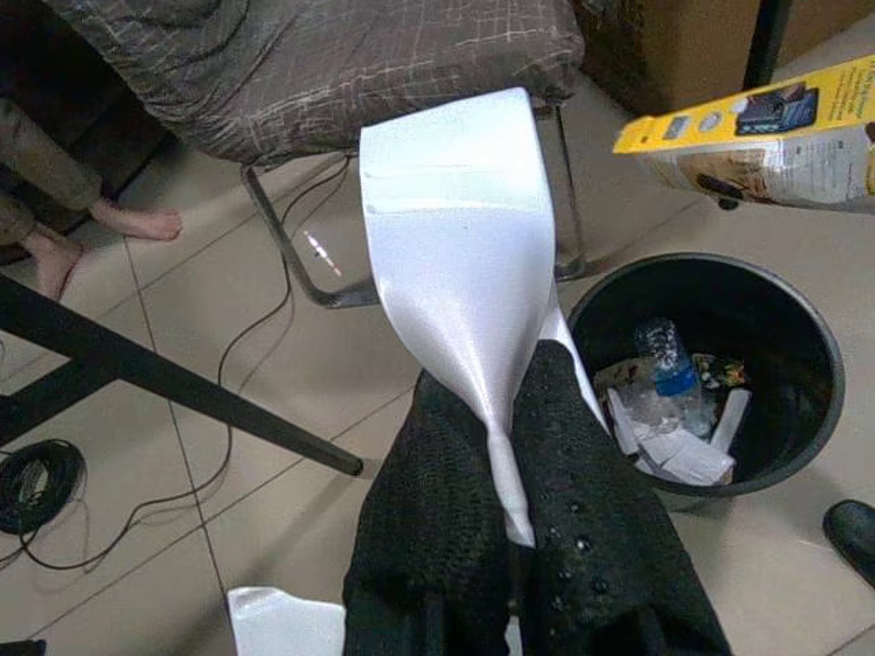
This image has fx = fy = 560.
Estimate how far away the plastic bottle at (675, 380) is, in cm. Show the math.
True size ≈ 14.7 cm
Opposite edges: (649, 320), (700, 436)
Size in pixels = √((700 - 649)² + (436 - 320)²) = 127 px
Depth = focal length · true size / size in pixels = 560 · 14.7 / 127 = 64.8 cm
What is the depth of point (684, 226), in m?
0.856
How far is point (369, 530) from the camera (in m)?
0.062
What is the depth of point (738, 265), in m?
0.544
